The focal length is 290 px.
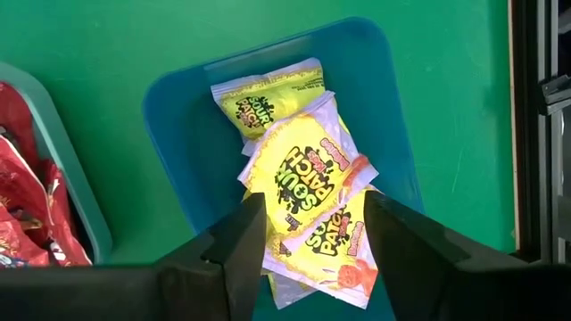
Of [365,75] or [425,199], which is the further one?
[425,199]

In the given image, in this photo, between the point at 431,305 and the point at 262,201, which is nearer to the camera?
the point at 431,305

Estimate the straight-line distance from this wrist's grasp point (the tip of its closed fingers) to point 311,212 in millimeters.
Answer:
73

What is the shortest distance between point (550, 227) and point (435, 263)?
29.8 centimetres

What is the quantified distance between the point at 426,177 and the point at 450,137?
3.9 centimetres

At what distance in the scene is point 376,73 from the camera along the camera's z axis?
0.538 feet

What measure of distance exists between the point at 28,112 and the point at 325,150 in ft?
0.562

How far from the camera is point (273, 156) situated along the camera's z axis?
16.7 centimetres

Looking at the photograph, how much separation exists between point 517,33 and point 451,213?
0.521 ft

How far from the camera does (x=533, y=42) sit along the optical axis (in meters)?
0.231

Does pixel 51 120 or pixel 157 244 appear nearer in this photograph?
pixel 51 120

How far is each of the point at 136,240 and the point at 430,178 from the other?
235mm

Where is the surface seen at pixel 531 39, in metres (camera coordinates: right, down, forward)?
(0.199, -0.097, 0.233)

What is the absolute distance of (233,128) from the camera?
8.01 inches

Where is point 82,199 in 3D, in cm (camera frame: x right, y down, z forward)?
(-11.5, 2.3, 16.4)

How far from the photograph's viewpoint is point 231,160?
0.679ft

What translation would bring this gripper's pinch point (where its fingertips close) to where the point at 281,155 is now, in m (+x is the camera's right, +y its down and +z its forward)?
(-0.012, -0.021, 0.058)

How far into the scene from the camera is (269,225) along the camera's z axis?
0.182 metres

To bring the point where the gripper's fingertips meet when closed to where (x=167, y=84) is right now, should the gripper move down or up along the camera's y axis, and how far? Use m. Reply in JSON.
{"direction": "up", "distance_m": 0.055}

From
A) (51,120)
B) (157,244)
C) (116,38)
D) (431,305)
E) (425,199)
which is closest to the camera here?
(431,305)

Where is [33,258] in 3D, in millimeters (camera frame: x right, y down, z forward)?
(-132, 52, 151)

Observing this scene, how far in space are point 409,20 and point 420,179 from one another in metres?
0.126

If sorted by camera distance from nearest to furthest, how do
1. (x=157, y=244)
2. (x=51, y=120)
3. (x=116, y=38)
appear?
(x=51, y=120) < (x=116, y=38) < (x=157, y=244)

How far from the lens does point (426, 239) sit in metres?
0.068

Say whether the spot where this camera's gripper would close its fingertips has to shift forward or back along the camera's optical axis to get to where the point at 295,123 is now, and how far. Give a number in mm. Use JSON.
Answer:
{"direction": "forward", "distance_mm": 56}

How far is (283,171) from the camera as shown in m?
0.170

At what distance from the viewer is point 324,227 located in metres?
0.197
